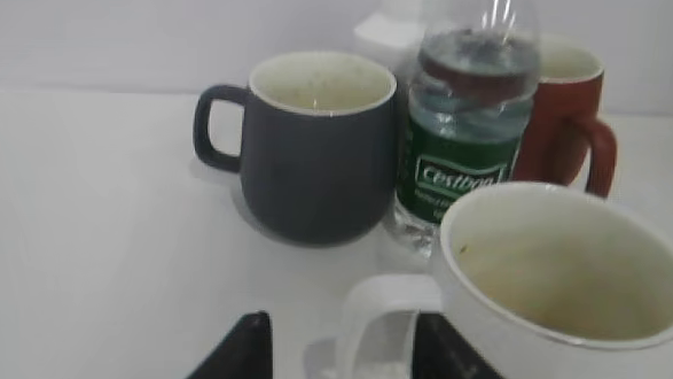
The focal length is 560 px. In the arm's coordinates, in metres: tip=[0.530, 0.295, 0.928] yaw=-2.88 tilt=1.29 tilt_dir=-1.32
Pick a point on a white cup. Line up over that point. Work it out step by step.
White cup: at (557, 289)
Spot straight below the gripper: below the picture
Error right in the picture ~ 0.095 m
Error up in the picture ~ 0.089 m
Picture right, in the arm's axes = (cos(yaw), sin(yaw)) = (cos(-2.88), sin(-2.88)) = (-0.966, -0.259)
Picture up, in the arm's axes = (-sin(yaw), cos(yaw)) = (0.259, -0.966)
Move = error right * picture right + error up * picture up = 0.095 * (-0.966, -0.259) + 0.089 * (0.259, -0.966) = (-0.069, -0.111) m
New position = tip + move = (0.530, 0.295) + (-0.069, -0.111) = (0.461, 0.184) m
Distance to move = sqrt((-0.069)**2 + (-0.111)**2) = 0.131 m
Lined up before the move (within 0.02 m)? 0.131 >= 0.02, so no
